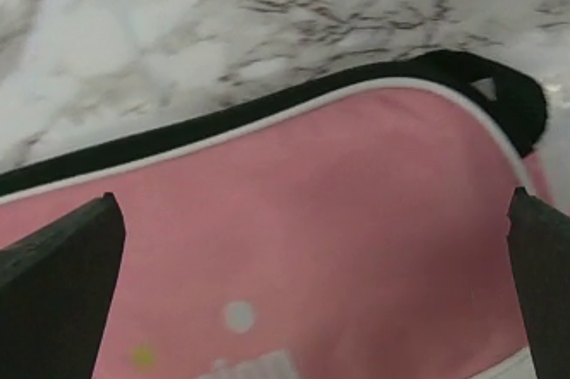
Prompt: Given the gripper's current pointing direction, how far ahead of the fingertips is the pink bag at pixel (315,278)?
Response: 15 millimetres more.

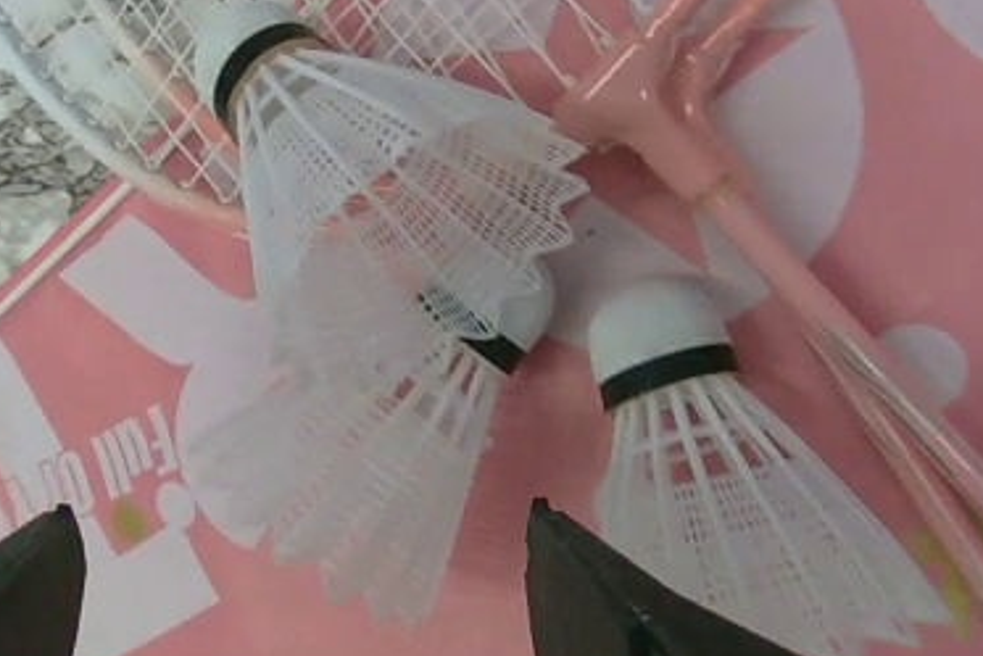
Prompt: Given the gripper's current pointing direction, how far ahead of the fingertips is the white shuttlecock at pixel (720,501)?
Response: 19 millimetres more.

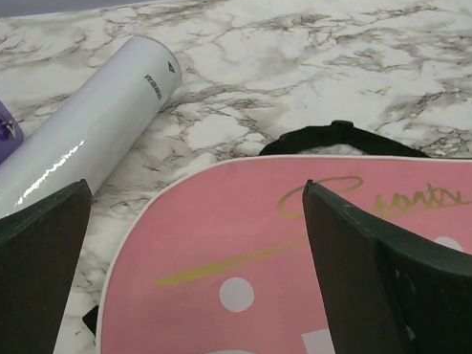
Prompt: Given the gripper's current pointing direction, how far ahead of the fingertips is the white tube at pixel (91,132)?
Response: 108 millimetres more.

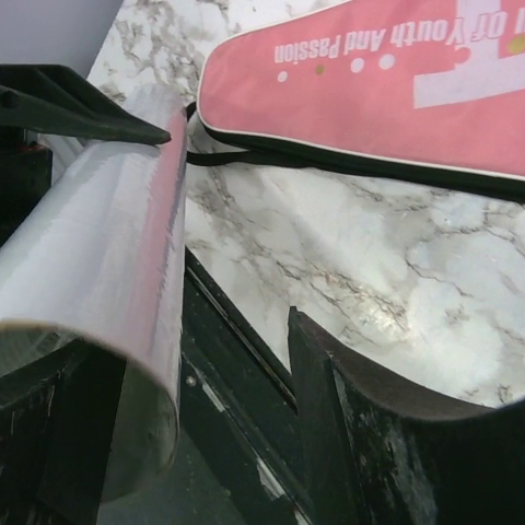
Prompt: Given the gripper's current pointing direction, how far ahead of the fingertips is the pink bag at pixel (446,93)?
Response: 216 millimetres more.

